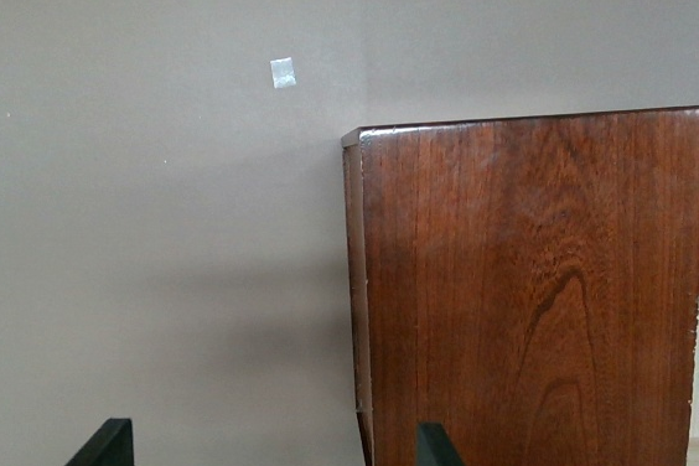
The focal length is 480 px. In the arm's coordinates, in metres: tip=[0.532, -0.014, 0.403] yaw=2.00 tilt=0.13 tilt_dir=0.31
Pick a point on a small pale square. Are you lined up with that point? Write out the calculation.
Small pale square: at (284, 73)
Going straight down, the gripper lands at: (302, 229)
Gap right in the image ≈ -0.018 m
Gap up in the image ≈ 0.174 m
Image right, in the arm's axes = (cos(yaw), sin(yaw)) = (cos(2.00), sin(2.00)) = (-0.416, 0.909)
Image up, in the arm's axes = (-sin(yaw), cos(yaw)) = (-0.909, -0.416)
Move = gap right * image right + gap up * image up = -0.018 * (-0.416, 0.909) + 0.174 * (-0.909, -0.416) = (-0.151, -0.089) m
Goal = tip + move = (0.532, -0.014) + (-0.151, -0.089) = (0.381, -0.103) m
Distance to move = sqrt((-0.151)^2 + (-0.089)^2) = 0.175 m
Lined up (within 0.02 m)? 0.175 >= 0.02, so no
